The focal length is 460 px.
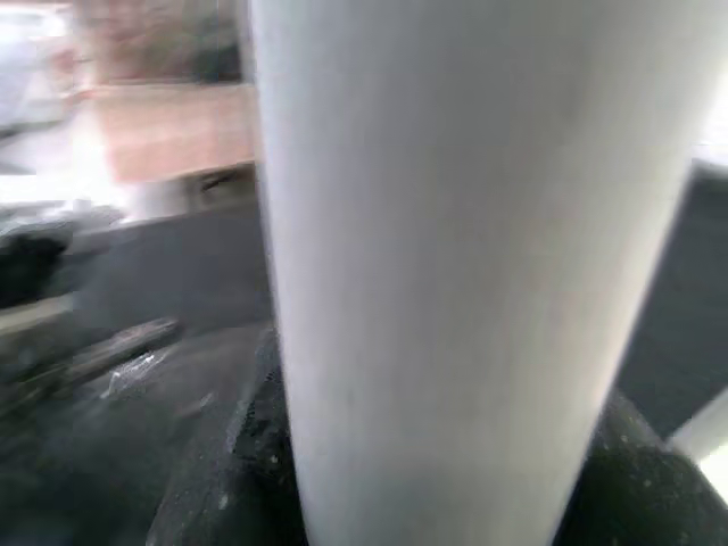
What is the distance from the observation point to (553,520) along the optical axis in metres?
0.064

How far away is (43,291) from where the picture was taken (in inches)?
7.22

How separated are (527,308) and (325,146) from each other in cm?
2.7

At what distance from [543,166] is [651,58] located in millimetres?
12

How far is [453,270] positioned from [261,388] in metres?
0.034

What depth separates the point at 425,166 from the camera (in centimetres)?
4.2

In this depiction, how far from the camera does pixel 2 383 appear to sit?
0.596 feet

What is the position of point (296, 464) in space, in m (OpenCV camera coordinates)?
(-0.009, 0.026, 0.062)

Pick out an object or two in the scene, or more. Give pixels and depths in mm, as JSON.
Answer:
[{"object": "leg", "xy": [455, 261], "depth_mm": 46}]

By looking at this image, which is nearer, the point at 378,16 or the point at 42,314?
the point at 378,16

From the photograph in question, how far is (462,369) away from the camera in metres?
0.052

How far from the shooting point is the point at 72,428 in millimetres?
200

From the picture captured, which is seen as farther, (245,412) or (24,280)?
(24,280)

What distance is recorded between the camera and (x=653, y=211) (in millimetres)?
47

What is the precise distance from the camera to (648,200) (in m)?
0.046

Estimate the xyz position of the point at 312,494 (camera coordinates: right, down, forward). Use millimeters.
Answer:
(-7, 30, 61)

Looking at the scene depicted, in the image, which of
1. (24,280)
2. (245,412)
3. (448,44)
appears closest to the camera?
(448,44)

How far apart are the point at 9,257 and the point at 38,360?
50 mm
